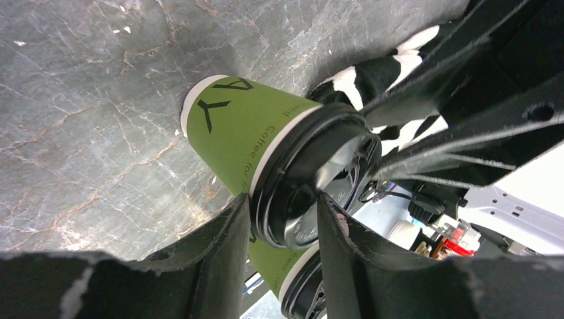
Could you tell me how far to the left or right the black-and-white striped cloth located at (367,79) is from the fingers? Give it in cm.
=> Close to 8.6 centimetres right.
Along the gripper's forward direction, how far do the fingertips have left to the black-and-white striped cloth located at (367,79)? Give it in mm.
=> Around 169 millimetres forward.
